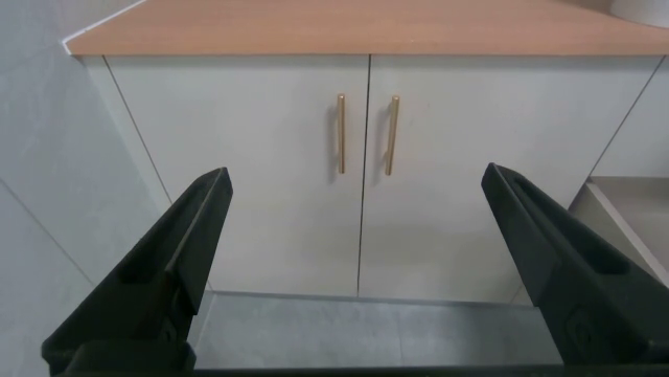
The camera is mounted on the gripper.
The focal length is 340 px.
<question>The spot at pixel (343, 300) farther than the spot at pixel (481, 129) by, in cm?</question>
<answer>Something like 48.3 cm.</answer>
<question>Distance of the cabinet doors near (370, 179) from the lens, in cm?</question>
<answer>I'd estimate 62.2 cm.</answer>
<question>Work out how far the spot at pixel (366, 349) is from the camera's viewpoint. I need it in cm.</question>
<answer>Approximately 91.9 cm.</answer>
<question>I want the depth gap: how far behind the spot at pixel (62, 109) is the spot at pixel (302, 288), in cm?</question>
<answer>41.7 cm farther.</answer>
